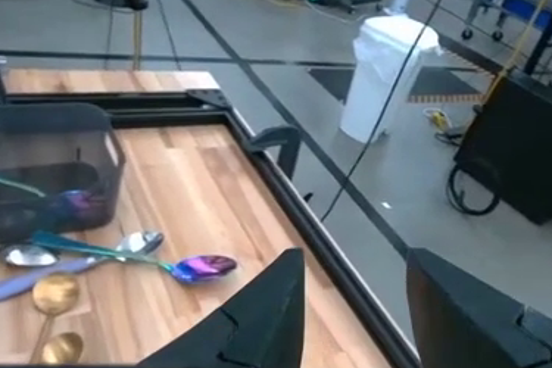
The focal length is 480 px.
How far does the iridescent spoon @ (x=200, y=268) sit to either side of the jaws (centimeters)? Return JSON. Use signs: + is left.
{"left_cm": 14}
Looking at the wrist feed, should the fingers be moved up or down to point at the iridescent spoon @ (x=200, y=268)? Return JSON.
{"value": "down"}
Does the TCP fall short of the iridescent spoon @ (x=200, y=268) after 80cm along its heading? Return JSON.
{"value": false}
